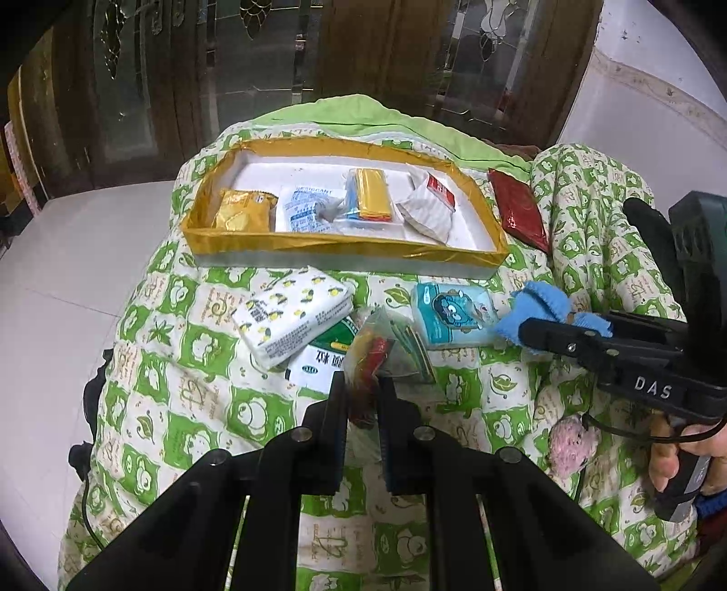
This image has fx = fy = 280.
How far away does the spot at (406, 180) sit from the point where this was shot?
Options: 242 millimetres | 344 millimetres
344 millimetres
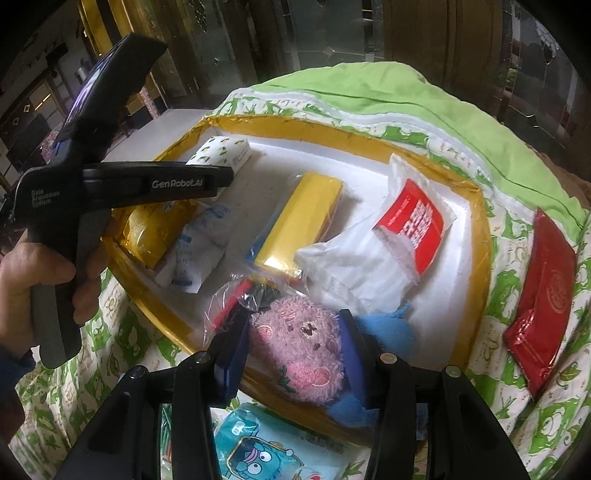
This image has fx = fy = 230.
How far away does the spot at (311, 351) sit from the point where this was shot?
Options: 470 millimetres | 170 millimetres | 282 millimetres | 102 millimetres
102 millimetres
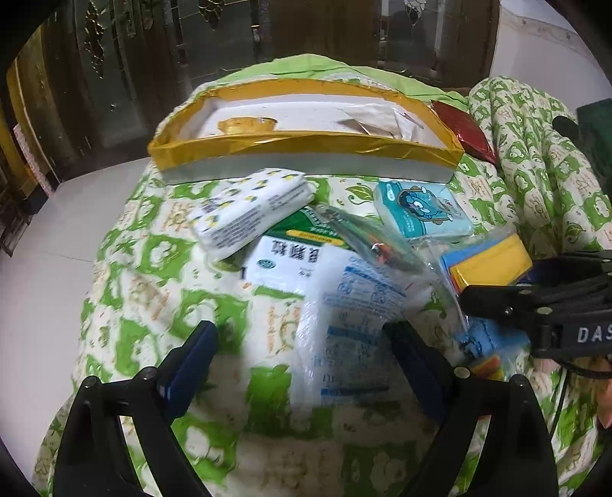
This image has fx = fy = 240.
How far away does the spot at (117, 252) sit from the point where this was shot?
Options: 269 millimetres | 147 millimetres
147 millimetres
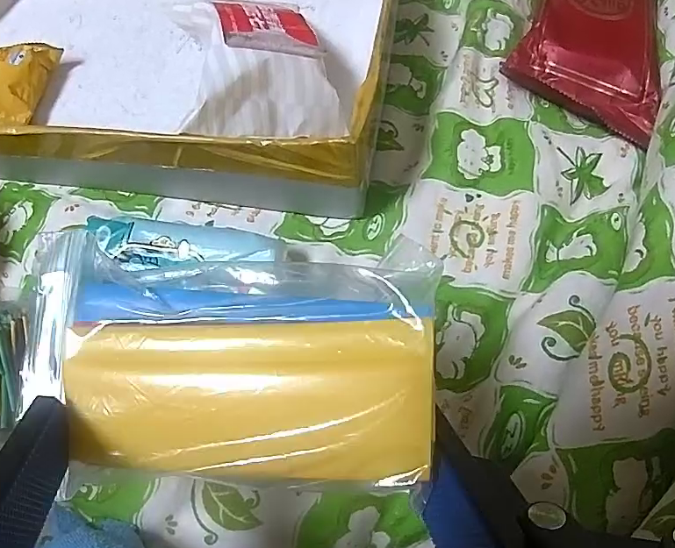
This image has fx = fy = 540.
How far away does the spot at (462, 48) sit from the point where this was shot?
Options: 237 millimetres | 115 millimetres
237 millimetres
